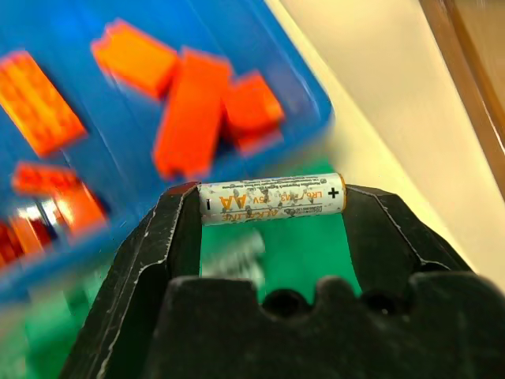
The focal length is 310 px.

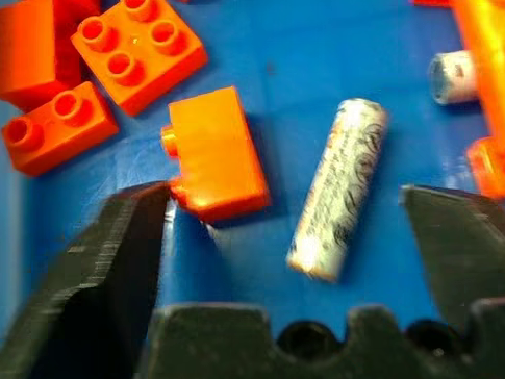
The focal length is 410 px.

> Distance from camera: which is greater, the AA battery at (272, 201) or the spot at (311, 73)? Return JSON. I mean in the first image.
{"result": "spot at (311, 73)"}
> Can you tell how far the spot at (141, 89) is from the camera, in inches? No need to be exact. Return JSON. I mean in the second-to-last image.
{"result_in": 8}
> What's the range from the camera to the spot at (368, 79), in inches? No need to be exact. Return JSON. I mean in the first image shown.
{"result_in": 9}
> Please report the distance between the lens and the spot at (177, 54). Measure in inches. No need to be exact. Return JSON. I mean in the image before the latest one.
{"result_in": 8}
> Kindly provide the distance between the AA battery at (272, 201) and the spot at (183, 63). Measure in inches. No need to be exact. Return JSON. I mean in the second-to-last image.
{"result_in": 5}
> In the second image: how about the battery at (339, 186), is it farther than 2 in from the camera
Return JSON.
{"result": true}
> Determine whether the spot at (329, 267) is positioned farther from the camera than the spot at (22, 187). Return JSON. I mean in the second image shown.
{"result": false}
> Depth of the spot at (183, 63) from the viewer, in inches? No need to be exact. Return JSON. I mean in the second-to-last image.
{"result_in": 7}
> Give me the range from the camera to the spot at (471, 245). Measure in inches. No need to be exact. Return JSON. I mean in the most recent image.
{"result_in": 3}
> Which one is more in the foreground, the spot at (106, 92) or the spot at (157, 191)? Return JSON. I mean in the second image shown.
{"result": "spot at (157, 191)"}
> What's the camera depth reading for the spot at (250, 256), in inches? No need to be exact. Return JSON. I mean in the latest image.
{"result_in": 4}
